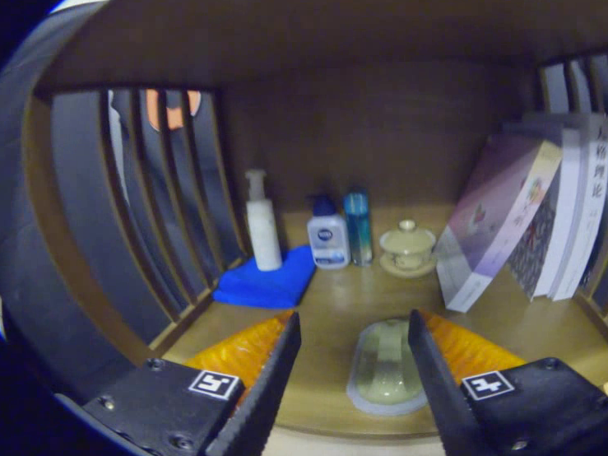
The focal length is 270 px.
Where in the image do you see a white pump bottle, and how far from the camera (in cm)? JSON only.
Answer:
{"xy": [262, 222], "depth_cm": 41.5}

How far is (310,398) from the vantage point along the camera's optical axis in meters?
0.194

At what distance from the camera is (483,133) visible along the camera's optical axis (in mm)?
294

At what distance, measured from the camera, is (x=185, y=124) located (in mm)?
323

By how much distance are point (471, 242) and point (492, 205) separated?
0.059 metres

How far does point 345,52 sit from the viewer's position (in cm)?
26.2

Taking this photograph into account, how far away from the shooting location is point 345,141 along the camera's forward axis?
0.367m

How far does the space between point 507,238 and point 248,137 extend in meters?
0.401

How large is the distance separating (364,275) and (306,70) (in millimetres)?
368

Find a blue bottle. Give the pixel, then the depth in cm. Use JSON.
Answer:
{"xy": [358, 227], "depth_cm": 38.5}

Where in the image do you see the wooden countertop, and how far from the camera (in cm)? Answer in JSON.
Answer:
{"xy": [329, 305], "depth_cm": 33.1}

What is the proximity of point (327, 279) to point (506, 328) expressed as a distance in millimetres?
262

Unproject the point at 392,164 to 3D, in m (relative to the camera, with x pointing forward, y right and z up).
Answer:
(0.360, 0.127, 0.107)

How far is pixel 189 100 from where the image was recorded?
1.045ft

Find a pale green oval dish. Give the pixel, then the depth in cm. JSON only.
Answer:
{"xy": [387, 366], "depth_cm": 17.2}

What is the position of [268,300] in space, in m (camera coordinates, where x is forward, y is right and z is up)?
(0.348, -0.052, -0.112)

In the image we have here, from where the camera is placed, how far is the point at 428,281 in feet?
1.083

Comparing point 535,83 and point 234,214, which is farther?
point 234,214

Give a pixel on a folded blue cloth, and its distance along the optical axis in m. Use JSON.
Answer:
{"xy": [266, 282], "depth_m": 0.370}

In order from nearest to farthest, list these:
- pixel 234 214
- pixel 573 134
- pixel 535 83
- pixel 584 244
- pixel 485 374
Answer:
pixel 485 374 < pixel 573 134 < pixel 584 244 < pixel 535 83 < pixel 234 214

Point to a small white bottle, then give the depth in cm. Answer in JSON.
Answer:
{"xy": [327, 236], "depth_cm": 39.5}

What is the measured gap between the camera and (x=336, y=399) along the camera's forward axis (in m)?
0.188
